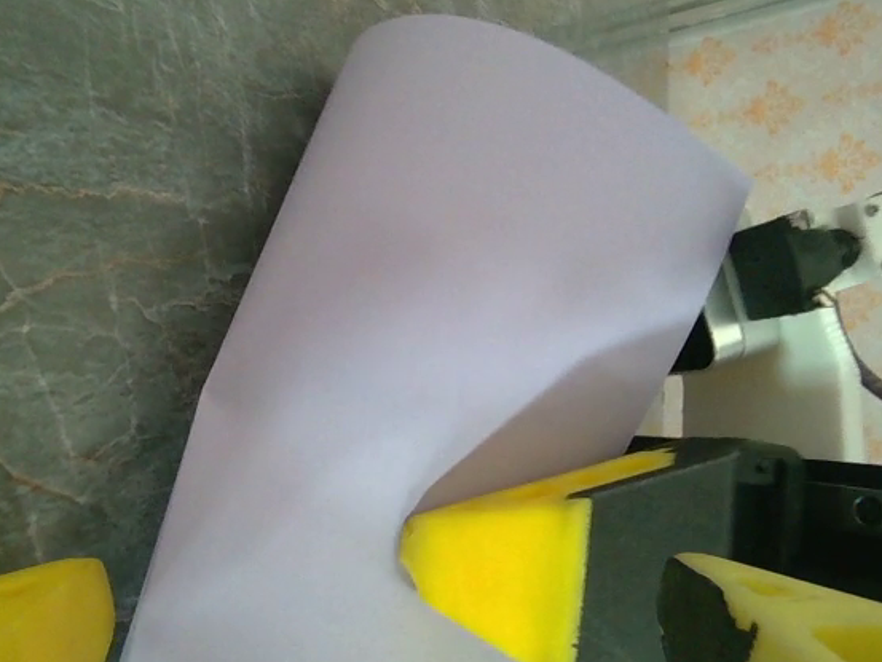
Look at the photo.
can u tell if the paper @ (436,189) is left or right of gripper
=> Should be right.
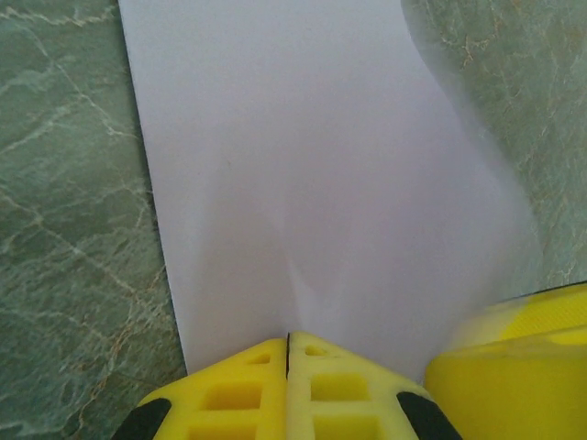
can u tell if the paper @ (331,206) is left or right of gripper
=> Should be right.
